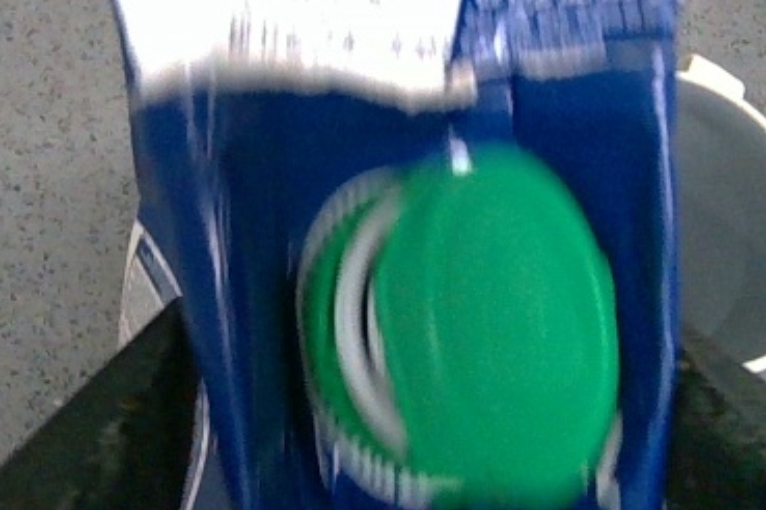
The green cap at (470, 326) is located 3.2 cm from the end effector's fingertips.
